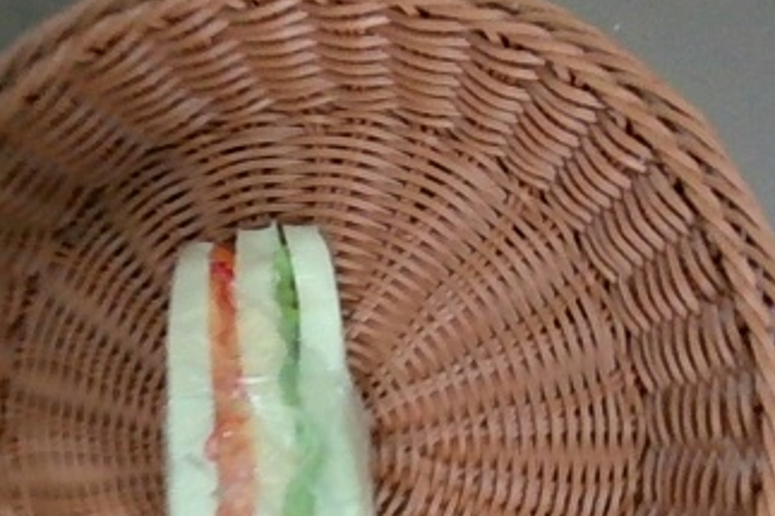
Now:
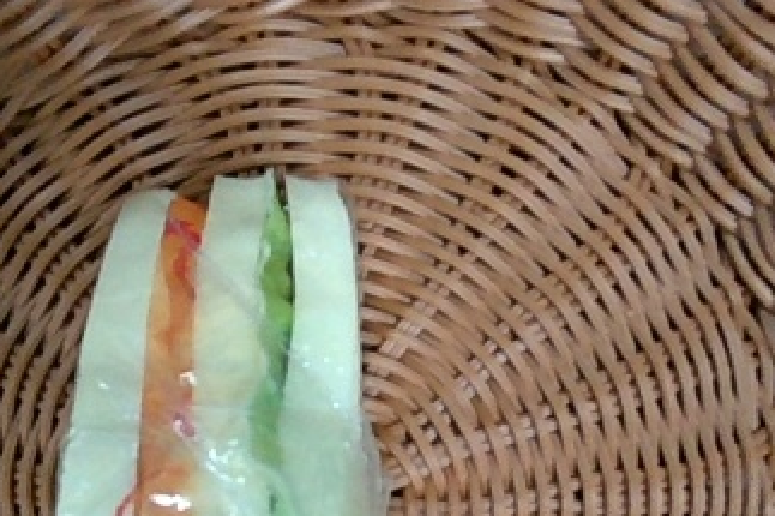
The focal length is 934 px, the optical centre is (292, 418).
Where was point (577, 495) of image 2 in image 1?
[483, 424]
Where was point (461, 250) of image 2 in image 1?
[391, 262]
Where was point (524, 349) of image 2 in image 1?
[438, 326]
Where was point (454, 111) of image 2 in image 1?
[381, 167]
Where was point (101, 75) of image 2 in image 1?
[144, 162]
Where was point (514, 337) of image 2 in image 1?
[431, 318]
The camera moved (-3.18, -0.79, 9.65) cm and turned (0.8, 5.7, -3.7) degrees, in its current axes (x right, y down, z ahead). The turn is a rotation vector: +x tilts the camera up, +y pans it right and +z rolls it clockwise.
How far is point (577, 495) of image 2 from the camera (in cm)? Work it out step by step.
Same point in image 1: (483, 424)
Lens distortion: small
Corrected for the turn = (483, 424) rotated by (-0.8, -5.7, 3.7) degrees = (387, 446)
Disparity in x = 387 − 577 = -190 px
Pixels from centre = 387 − 292 = 95 px
Depth = (focal length × move right − pixels from centre × move ahead) / disparity = (934 × (-3.18) − 95 × 9.65) / (-190) = (-2970.12 − 916.75) / (-190) = -3886.87 / (-190) = 20.5 cm
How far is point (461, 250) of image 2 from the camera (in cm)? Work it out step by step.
Same point in image 1: (391, 262)
Lens distortion: small
Corrected for the turn = (391, 262) rotated by (-0.8, -5.7, 3.7) degrees = (307, 280)
Disparity in x = 307 − 461 = -154 px
Pixels from centre = 307 − 292 = 15 px
Depth = (focal length × move right − pixels from centre × move ahead) / disparity = (934 × (-3.18) − 15 × 9.65) / (-154) = (-2970.12 − 144.75) / (-154) = -3114.87 / (-154) = 20.2 cm
